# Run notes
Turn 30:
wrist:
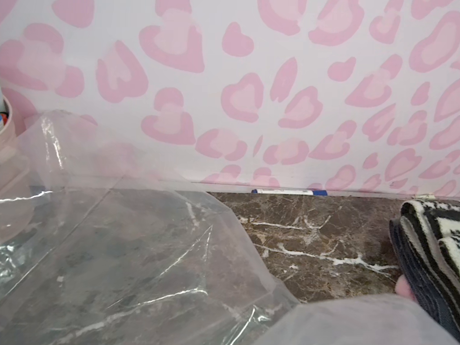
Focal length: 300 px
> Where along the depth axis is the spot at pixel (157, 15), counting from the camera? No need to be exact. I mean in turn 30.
317 mm.
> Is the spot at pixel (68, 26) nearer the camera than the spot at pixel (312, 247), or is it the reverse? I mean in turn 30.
The spot at pixel (68, 26).
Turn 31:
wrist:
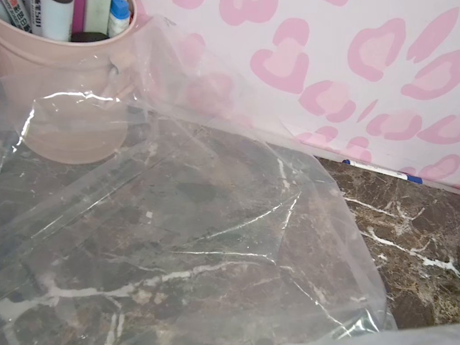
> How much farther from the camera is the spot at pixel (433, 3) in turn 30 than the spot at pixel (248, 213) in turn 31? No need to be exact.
57 mm.
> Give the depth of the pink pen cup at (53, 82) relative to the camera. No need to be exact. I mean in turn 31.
207 mm.
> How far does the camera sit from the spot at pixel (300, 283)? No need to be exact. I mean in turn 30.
373 mm.
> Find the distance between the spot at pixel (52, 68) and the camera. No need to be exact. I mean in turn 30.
327 mm.
